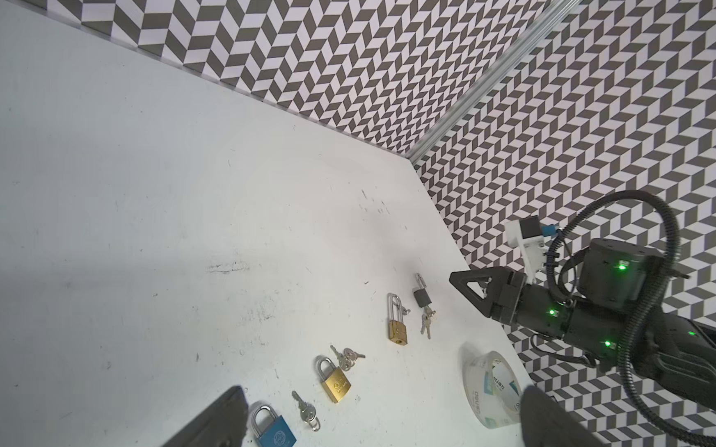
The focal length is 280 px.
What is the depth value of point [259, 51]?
46.8 cm.
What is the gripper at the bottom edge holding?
Nothing
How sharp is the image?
The table is fairly clear, but the gripper fingers at the bottom edge are blurry.
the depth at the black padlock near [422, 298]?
46.8 cm.
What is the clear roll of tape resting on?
The clear roll of tape is on the white table.
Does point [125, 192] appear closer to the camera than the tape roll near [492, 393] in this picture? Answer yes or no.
Yes.
